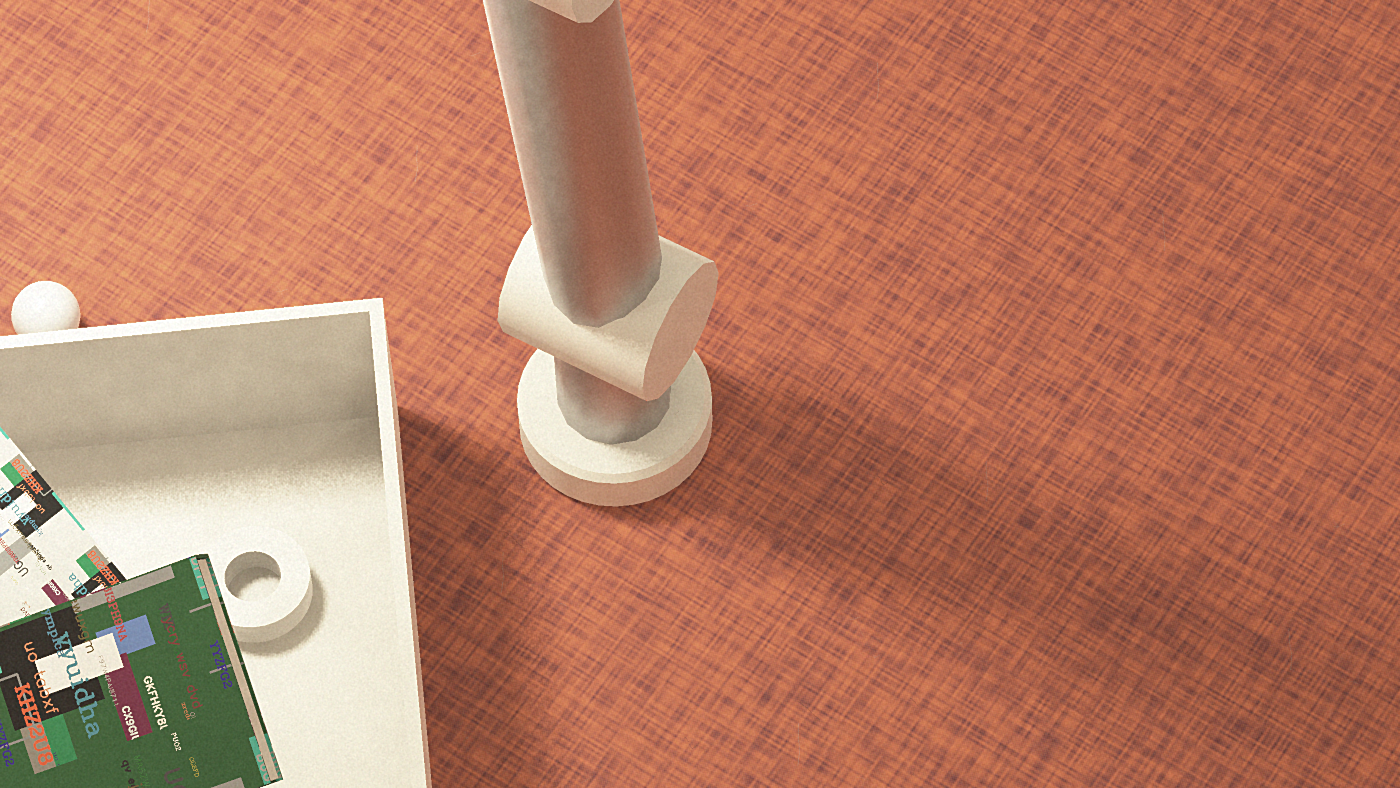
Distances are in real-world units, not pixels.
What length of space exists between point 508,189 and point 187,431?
24.8cm

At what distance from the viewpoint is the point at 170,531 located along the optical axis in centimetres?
269.5

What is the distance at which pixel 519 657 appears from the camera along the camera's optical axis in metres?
2.65

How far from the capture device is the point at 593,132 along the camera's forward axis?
2369 millimetres

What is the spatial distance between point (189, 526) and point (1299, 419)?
640mm

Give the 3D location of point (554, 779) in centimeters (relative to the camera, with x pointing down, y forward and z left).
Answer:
(21.3, 261.7, 8.1)

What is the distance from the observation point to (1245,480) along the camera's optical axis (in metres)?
2.71

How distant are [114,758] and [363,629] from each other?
0.23 meters

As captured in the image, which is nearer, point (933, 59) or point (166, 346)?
point (166, 346)

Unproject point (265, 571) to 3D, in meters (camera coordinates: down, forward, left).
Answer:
(0.101, 2.682, 0.246)

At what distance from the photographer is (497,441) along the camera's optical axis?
2.73m

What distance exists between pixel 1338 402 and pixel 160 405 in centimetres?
67.7

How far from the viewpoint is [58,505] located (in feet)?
8.35

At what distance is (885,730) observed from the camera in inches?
103.51

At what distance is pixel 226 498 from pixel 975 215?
47.4cm

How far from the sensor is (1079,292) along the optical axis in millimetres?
2770

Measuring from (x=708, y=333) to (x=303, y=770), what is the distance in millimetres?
360

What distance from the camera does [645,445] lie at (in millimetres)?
2683

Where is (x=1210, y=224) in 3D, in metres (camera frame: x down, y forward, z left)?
(-0.100, 2.793, -0.302)
